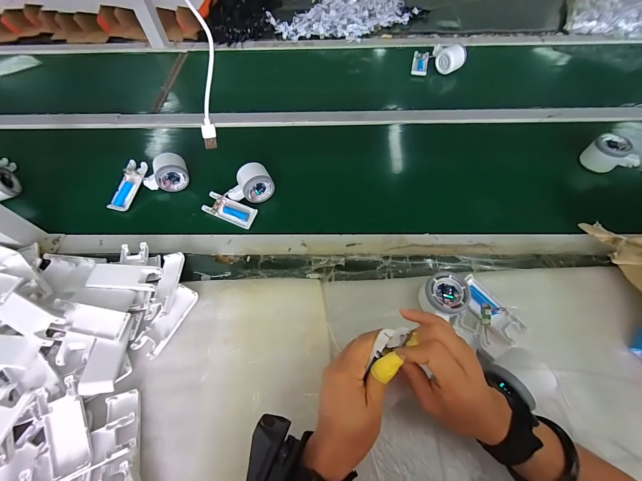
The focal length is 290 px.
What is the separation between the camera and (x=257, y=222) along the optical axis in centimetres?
57.2

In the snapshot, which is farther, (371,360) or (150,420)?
(150,420)

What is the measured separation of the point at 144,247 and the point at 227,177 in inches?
8.52

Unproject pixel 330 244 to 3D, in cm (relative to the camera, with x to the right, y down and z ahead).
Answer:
(1.6, 0.7, 49.3)

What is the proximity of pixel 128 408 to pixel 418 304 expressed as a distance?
42.0 centimetres

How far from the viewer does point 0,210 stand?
0.442m

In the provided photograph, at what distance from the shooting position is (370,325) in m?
0.422

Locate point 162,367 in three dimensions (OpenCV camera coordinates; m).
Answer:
(-0.214, 0.172, 0.386)

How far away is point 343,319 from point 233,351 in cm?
16.1

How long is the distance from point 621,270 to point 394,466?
0.429 metres

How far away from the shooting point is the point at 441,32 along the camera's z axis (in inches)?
33.78

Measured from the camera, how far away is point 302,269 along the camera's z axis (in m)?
0.470

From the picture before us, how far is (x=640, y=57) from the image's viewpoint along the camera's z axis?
2.666 ft

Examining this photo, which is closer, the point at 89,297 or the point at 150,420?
the point at 150,420

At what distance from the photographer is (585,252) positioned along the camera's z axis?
0.468m

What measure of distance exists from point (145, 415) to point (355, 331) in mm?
295

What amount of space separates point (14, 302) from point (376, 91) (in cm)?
89.0

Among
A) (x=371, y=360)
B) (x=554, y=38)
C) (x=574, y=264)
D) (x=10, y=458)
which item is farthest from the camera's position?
(x=554, y=38)

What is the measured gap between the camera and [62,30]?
0.887 m

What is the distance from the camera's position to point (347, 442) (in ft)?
0.830

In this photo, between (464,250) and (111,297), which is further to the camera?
(464,250)

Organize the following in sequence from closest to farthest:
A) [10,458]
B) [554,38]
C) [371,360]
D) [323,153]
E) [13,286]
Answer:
[371,360], [10,458], [13,286], [323,153], [554,38]

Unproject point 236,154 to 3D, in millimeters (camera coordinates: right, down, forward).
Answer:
(-175, -178, 593)
